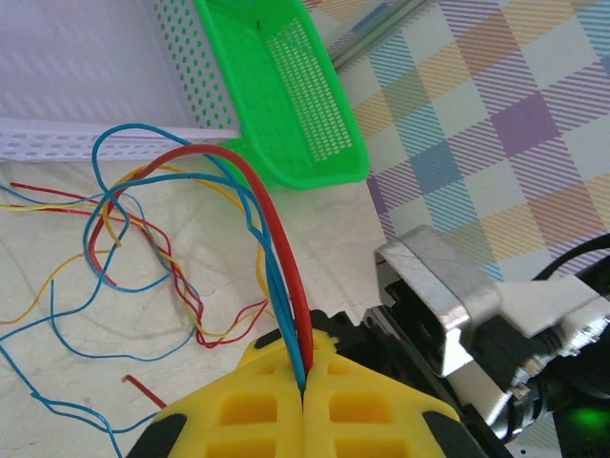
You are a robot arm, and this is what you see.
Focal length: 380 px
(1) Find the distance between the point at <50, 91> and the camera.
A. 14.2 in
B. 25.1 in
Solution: A. 14.2 in
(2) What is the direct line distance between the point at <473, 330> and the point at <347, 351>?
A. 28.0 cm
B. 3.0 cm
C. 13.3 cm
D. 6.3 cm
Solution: D. 6.3 cm
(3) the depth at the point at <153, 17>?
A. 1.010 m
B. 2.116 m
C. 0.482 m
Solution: C. 0.482 m
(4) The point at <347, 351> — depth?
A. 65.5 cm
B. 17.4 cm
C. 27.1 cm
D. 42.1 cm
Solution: B. 17.4 cm
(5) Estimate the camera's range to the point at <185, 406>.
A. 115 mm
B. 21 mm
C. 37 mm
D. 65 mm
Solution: D. 65 mm
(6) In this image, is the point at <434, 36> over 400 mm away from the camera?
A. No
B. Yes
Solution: B. Yes
